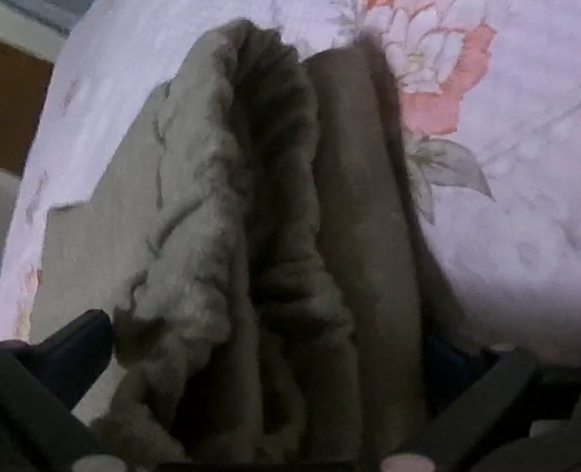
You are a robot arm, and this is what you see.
Q1. Find the depth of the surface at x=77, y=350. Use cm. Just the number.
A1. 11.4

Q2. Find the depth of the surface at x=423, y=213. Use cm. Just the number.
A2. 13.7

Q3. Find the depth of the surface at x=519, y=56. Use cm. Just the number.
A3. 12.4

Q4. Find the depth of the surface at x=524, y=341. Use cm. Just the number.
A4. 10.5

Q5. Find the depth of the surface at x=18, y=31. Use cm. Just the number.
A5. 174.2

Q6. Find the depth of the surface at x=547, y=113. Use cm. Just the number.
A6. 11.4

Q7. So how far away from us is the surface at x=255, y=40 in this picture in cm? Just the number.
A7. 15.4

